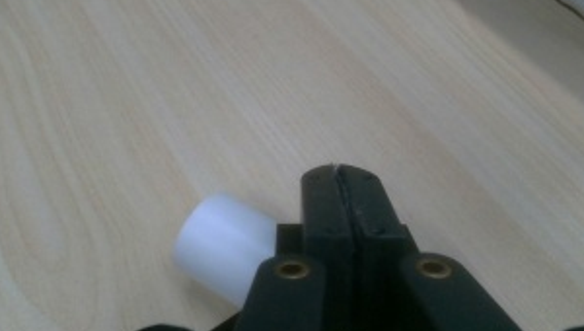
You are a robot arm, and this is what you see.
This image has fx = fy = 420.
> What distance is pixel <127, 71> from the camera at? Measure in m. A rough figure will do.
approximately 0.17 m
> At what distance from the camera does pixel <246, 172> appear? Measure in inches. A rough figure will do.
approximately 6 in
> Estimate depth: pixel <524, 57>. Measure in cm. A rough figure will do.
approximately 17 cm
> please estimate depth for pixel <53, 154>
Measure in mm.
approximately 150 mm
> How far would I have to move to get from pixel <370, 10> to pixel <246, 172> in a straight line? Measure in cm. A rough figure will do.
approximately 9 cm
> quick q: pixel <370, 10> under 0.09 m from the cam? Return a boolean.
false
